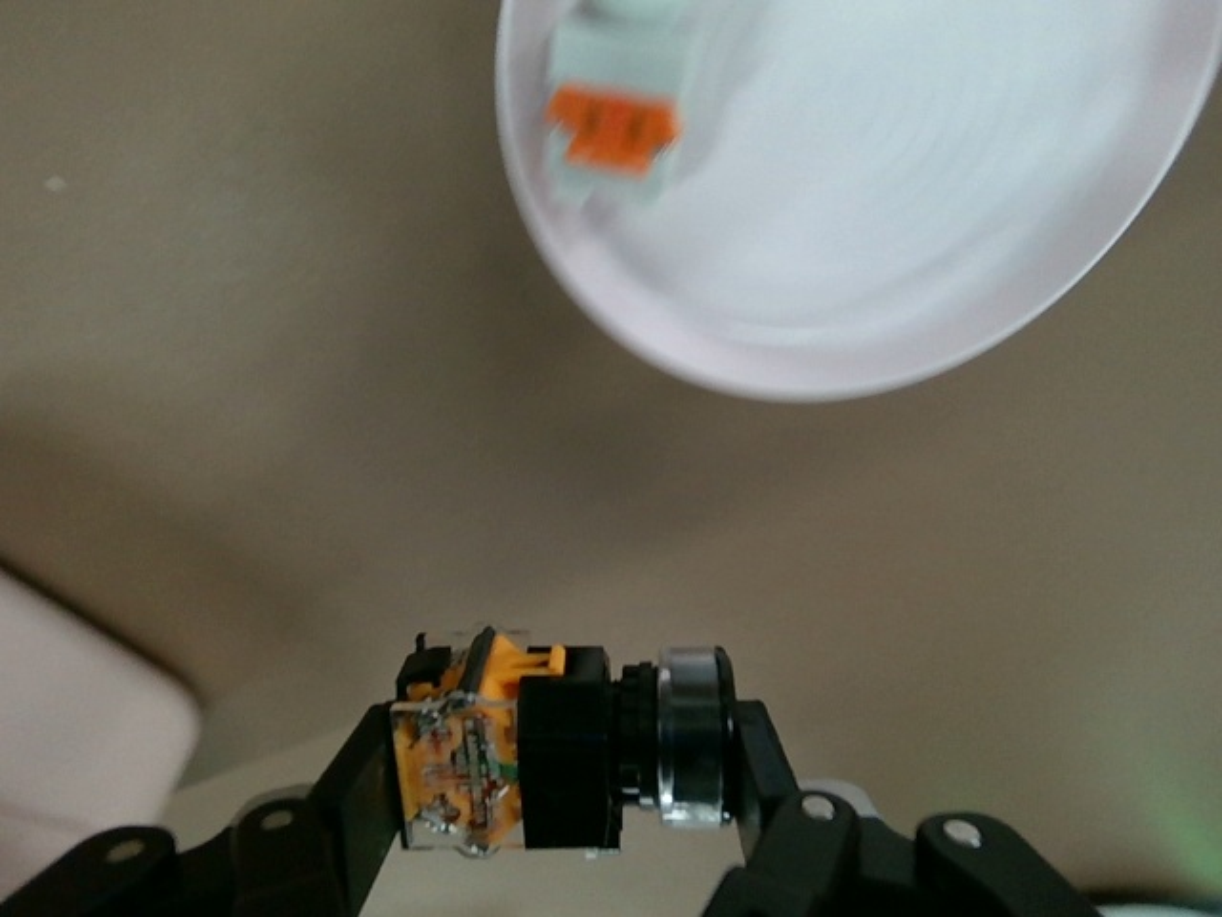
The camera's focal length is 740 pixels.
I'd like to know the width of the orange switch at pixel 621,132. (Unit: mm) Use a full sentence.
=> The real width of the orange switch at pixel 621,132 is roughly 19 mm.
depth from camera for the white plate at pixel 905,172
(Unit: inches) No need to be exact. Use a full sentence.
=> The white plate at pixel 905,172 has a depth from the camera of 9 in.
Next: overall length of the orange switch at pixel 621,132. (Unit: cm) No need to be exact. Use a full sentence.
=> The longest measurement of the orange switch at pixel 621,132 is around 3 cm.
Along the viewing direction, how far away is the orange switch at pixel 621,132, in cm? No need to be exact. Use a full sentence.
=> In this image, the depth of the orange switch at pixel 621,132 is roughly 20 cm.
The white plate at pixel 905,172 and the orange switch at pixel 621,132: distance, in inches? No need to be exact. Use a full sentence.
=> The white plate at pixel 905,172 and the orange switch at pixel 621,132 sit about 4 in from each other.
